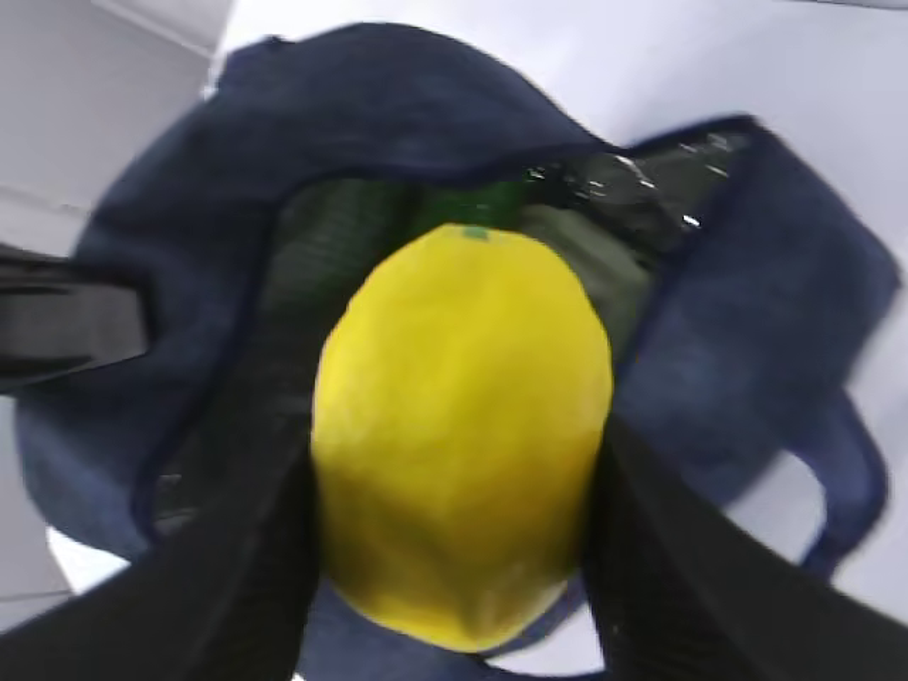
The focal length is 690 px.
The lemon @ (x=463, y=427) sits three centimetres from the gripper's fingertips.
